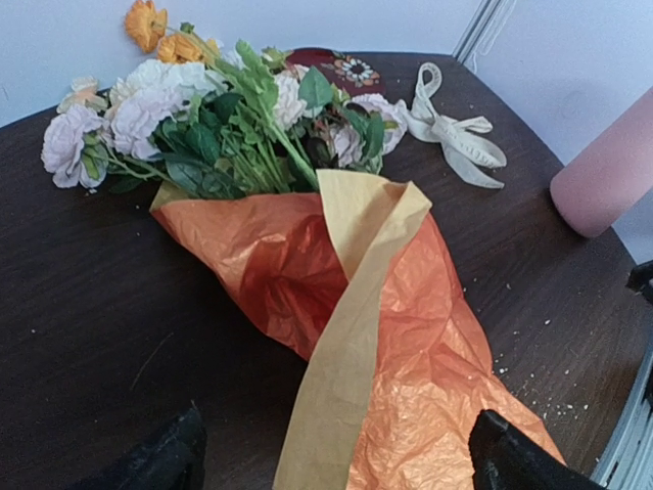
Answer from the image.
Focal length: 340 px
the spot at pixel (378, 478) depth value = 14.3 centimeters
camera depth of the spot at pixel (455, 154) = 42.1 centimeters
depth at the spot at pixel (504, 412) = 16.8 centimeters
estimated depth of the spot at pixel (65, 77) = 31.1 centimeters
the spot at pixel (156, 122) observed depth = 25.6 centimeters
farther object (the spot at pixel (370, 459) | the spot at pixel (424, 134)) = The spot at pixel (424, 134)
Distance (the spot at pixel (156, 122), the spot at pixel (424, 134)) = 33.6 centimeters
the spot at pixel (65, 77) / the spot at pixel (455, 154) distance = 51.6 centimeters
